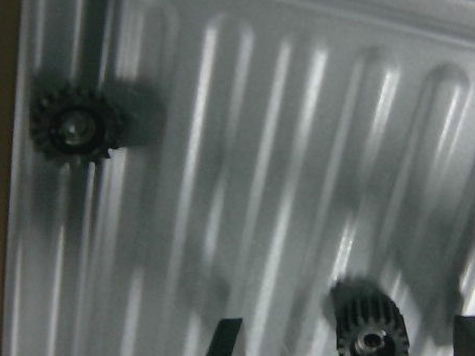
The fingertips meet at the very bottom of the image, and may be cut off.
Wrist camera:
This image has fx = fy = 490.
(1) To line the hand up with the gear @ 75,126, how far left or right, and how far up or down? Answer in a sentence.
Solution: Lining up the fingers on the gear @ 75,126 means moving them 0.073m to the left and 0.071m up.
